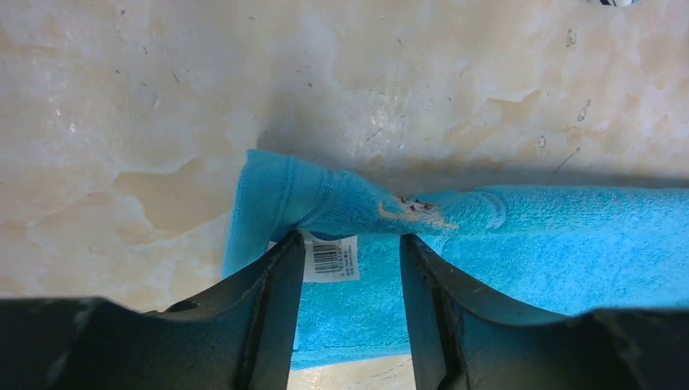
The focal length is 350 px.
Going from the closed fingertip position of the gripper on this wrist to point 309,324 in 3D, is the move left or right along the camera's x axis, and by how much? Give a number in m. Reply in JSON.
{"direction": "left", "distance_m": 0.019}

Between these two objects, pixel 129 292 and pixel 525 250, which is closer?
pixel 129 292

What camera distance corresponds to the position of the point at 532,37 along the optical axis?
14.7cm

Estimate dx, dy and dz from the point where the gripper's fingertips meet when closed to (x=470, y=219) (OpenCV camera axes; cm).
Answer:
(5.2, -0.9, 0.1)

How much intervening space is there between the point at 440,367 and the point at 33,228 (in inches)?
5.60

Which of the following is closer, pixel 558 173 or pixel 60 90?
pixel 60 90

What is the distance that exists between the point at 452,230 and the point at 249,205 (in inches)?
3.35

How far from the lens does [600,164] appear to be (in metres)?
0.19

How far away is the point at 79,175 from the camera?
0.12 m

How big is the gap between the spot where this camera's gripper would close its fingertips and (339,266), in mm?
13

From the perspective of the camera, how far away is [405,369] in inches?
8.33

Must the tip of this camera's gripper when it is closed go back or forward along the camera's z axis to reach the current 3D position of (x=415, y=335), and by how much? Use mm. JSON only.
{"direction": "back", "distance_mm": 36}

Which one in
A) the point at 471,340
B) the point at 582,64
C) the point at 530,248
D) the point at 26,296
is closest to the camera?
the point at 471,340

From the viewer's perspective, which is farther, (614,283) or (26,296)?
(614,283)

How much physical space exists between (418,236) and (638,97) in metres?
0.14

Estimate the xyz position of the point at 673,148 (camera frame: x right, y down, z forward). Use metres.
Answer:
(0.186, -0.027, 0.200)

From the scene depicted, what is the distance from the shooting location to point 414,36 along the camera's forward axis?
0.13 m

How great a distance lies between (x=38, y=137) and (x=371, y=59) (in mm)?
115

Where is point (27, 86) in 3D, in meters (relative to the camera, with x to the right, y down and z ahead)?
(-0.099, -0.033, 0.106)

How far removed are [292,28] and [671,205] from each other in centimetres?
21.4

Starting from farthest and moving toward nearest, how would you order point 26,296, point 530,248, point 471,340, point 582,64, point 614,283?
point 614,283 → point 530,248 → point 582,64 → point 26,296 → point 471,340

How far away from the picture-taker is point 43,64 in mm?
105

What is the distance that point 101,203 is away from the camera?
4.94 inches

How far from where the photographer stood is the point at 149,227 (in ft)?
0.44

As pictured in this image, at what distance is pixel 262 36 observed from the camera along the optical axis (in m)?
0.12

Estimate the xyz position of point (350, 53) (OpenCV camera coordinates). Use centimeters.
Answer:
(0.0, -5.2, 12.9)

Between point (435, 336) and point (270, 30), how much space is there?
0.354 ft
